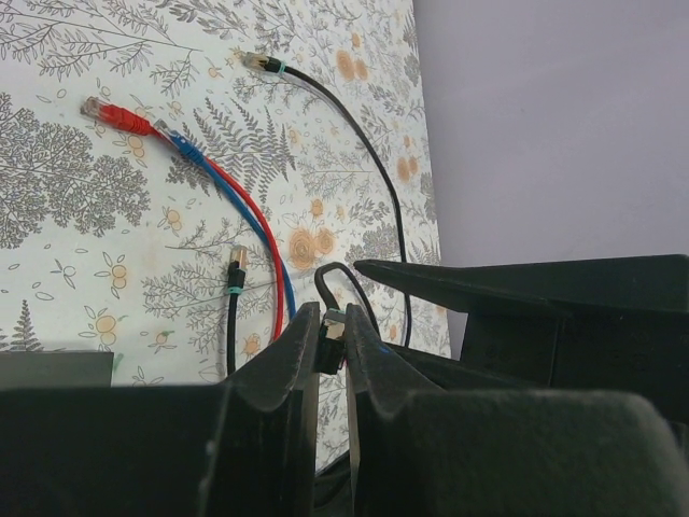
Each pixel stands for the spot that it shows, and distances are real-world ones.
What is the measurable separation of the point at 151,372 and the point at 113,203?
12.3 centimetres

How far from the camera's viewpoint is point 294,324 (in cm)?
11.9

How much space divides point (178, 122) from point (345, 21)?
1.084 feet

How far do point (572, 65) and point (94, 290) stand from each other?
28.36 inches

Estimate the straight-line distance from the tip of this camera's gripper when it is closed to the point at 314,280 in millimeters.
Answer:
312

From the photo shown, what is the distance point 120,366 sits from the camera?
0.287m

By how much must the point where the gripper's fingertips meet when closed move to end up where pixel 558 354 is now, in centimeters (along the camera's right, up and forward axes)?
(9.4, -2.1, 2.6)

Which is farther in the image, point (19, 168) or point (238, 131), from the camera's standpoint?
point (238, 131)

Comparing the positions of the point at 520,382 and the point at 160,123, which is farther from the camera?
the point at 160,123

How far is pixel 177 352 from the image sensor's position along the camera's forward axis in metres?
0.322

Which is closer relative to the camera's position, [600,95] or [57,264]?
[57,264]

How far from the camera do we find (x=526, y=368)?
7.25 inches

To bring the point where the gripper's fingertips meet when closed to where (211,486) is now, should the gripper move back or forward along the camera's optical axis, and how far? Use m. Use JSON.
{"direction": "back", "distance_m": 0.114}

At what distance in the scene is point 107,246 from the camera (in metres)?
0.286

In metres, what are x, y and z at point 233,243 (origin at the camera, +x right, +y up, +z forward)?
(-0.091, 0.016, 0.374)

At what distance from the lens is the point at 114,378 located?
11.13 inches

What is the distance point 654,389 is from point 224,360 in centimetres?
29.7

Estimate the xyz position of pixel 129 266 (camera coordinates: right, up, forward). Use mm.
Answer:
(-146, -3, 297)

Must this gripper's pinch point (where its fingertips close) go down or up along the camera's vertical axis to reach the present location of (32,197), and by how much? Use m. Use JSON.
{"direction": "up", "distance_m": 0.057}

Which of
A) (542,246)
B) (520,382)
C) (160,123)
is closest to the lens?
(520,382)

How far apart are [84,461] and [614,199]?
751 mm

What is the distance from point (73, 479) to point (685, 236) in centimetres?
75.5

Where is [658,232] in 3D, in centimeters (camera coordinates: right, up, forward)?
(46.6, 4.4, 60.3)

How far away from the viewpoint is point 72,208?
27.0 cm

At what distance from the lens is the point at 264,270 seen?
40.2 cm

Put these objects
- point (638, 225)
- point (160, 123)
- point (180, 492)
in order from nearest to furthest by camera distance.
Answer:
point (180, 492) < point (160, 123) < point (638, 225)

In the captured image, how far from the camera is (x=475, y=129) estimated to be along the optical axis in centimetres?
73.8
